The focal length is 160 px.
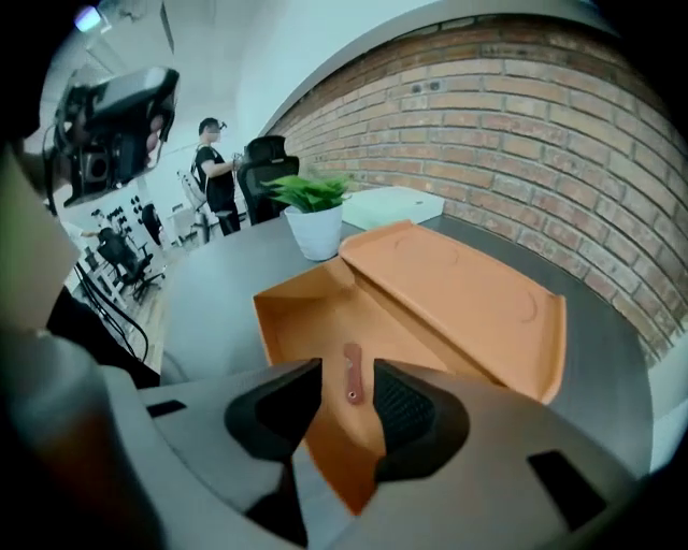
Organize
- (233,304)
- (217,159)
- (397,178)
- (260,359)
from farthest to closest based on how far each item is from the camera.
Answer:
(217,159)
(397,178)
(233,304)
(260,359)

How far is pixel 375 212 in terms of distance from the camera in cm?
37.7

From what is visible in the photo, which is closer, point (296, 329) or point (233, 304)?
point (296, 329)

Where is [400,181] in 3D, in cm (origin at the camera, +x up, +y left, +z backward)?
(40.6, -23.4, -60.2)

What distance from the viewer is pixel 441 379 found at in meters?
0.07

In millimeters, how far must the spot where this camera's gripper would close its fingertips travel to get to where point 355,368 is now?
63

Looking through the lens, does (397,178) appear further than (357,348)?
Yes

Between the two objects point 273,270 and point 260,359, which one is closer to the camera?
point 260,359

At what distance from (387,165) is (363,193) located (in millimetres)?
246

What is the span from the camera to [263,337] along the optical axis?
129 millimetres

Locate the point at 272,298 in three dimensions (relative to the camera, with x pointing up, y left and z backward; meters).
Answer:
(-0.024, 0.086, -0.185)

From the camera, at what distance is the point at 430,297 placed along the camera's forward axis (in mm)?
134

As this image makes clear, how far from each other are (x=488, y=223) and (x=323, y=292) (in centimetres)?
54.8

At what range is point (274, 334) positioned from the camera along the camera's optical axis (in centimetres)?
17.9

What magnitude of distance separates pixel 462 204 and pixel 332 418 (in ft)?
2.09

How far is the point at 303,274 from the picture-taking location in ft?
0.64

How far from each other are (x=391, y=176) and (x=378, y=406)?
2.529 ft

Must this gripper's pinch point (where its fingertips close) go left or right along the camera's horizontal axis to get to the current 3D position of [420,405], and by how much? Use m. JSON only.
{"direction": "right", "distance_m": 0.043}

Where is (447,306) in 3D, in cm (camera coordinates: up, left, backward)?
(-2.5, -8.8, -12.4)

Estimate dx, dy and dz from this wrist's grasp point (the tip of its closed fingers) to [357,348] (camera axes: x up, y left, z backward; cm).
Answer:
(-2.5, -2.1, -6.3)

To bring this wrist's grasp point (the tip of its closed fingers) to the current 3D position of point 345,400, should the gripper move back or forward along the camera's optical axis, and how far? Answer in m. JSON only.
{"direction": "forward", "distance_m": 0.026}

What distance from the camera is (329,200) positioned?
0.851 feet

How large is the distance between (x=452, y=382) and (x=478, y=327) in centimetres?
6.7

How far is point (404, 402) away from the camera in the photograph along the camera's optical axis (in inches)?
2.88

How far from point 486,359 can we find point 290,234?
1.557 ft

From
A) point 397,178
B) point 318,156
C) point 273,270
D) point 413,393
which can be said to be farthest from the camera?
point 318,156

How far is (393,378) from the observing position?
0.280ft
